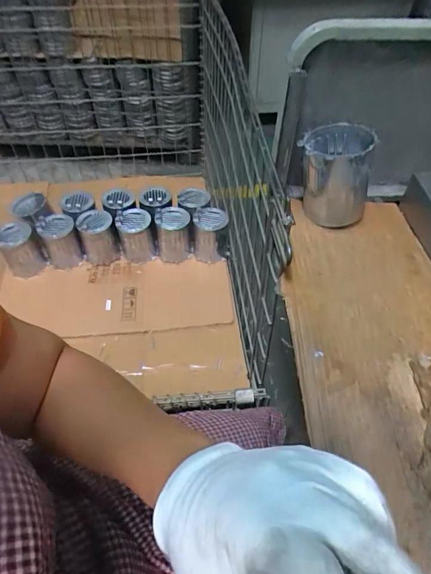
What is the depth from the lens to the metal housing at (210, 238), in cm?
106.3
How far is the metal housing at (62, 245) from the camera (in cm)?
102.5
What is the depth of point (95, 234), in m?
0.99
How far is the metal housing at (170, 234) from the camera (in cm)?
105.5
